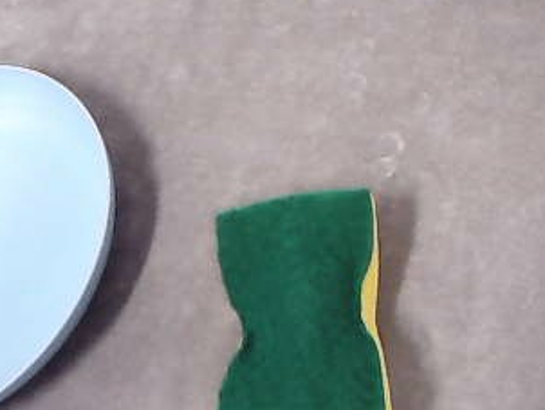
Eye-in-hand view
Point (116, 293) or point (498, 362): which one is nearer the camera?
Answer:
point (498, 362)
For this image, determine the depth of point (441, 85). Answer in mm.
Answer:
375
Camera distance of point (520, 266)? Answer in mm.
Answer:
324
